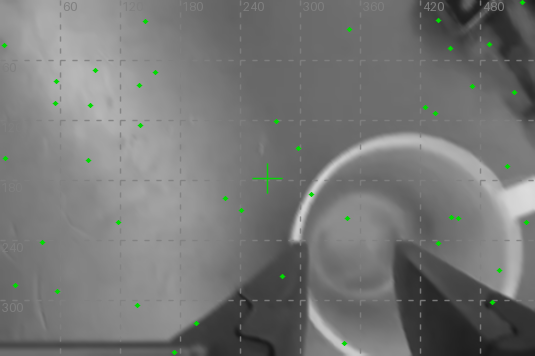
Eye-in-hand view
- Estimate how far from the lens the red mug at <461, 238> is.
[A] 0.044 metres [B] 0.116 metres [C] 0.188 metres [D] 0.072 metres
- C
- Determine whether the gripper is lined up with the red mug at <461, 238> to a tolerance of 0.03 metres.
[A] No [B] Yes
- A
